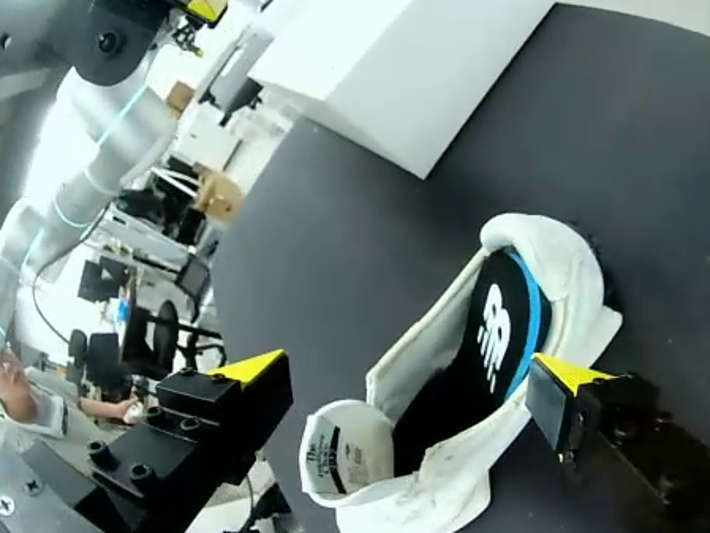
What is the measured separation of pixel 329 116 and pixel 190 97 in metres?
4.104

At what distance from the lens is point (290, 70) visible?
1.099ft

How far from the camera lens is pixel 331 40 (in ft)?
0.939

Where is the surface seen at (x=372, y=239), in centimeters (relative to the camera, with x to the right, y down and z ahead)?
(1.9, -2.9, 36.0)

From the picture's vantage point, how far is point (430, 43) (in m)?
0.242

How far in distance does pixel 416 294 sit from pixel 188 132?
3.631m

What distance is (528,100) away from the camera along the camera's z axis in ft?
0.877

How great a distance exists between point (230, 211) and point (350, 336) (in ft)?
8.227

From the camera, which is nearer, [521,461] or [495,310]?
[495,310]

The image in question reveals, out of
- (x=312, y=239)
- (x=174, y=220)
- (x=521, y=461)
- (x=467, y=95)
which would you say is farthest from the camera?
(x=174, y=220)

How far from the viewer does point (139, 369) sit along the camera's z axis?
6.143 ft

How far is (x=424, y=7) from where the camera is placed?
21.5 cm

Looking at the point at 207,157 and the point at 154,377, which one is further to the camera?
the point at 207,157

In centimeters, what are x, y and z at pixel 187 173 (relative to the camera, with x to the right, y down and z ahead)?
(-233.2, -119.6, 404.7)

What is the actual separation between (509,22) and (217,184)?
2835 mm

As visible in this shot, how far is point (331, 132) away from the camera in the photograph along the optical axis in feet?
1.648

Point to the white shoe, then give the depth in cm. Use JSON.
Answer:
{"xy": [558, 280], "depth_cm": 13.1}

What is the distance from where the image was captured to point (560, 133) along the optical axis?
0.236 meters
